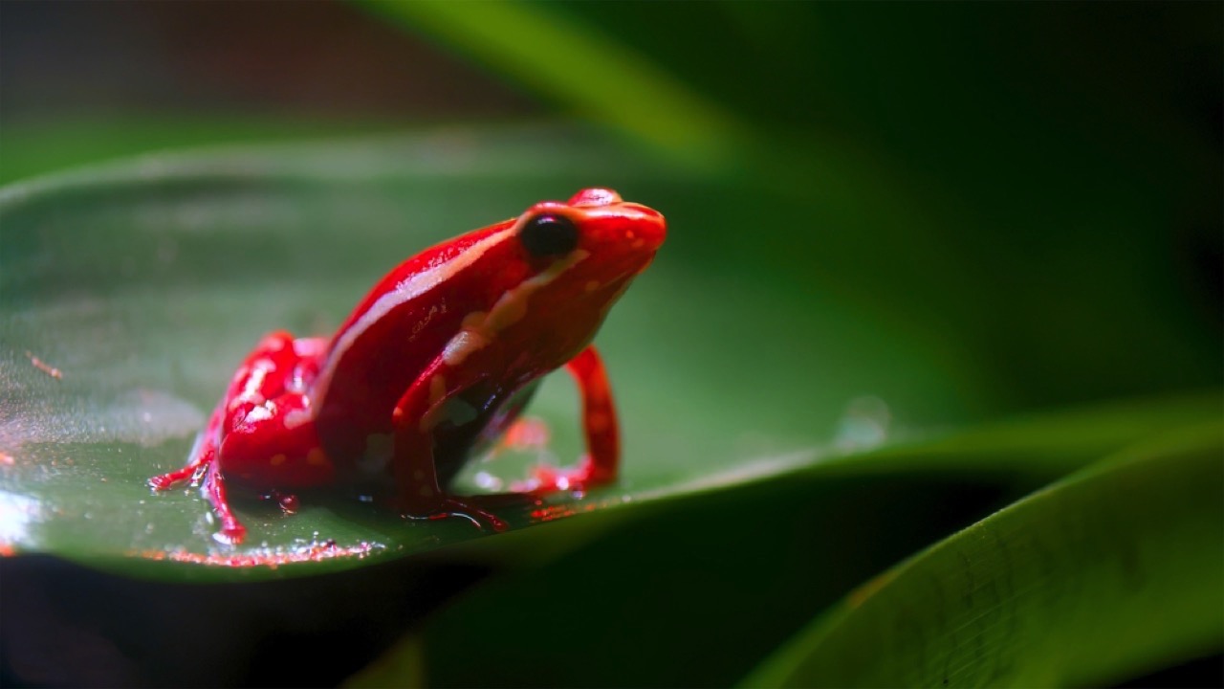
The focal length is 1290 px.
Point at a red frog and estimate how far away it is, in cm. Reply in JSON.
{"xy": [436, 366], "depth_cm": 5.2}
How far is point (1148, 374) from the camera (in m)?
0.071
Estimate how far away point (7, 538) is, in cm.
4.1
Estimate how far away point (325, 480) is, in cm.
5.2
